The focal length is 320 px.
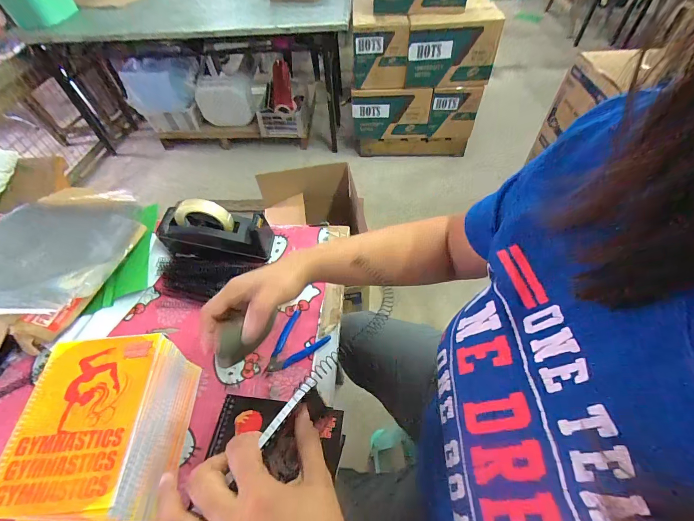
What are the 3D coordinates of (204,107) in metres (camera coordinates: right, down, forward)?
(-0.817, -0.872, 1.821)

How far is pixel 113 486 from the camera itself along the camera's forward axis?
34.8 cm

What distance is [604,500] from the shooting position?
163 mm

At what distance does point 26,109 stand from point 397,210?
217.2 centimetres

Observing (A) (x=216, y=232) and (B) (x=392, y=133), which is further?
(B) (x=392, y=133)

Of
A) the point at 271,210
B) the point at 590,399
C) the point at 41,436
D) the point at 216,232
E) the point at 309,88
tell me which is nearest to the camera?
the point at 590,399

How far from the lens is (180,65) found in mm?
1609

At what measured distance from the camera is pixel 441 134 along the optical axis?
1.848m

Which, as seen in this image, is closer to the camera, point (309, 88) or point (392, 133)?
point (392, 133)

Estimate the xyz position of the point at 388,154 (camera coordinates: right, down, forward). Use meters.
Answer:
(0.257, -0.659, 1.972)

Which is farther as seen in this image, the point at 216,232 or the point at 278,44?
the point at 278,44

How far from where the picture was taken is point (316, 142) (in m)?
1.962

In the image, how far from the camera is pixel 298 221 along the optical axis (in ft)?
3.814

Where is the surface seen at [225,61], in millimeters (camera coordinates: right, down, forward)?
(-766, -1253, 2004)

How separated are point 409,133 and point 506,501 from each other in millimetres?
1888

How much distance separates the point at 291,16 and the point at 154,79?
774 millimetres

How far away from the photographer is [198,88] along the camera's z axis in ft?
5.652

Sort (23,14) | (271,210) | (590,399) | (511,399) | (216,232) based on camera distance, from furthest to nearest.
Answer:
(23,14) > (271,210) > (216,232) > (511,399) > (590,399)

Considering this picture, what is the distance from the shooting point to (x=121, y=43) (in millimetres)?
1512

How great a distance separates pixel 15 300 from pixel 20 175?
1134 millimetres

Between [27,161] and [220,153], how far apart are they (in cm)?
96.7

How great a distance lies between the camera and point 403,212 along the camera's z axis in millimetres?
1846

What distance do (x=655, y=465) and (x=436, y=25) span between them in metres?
1.718
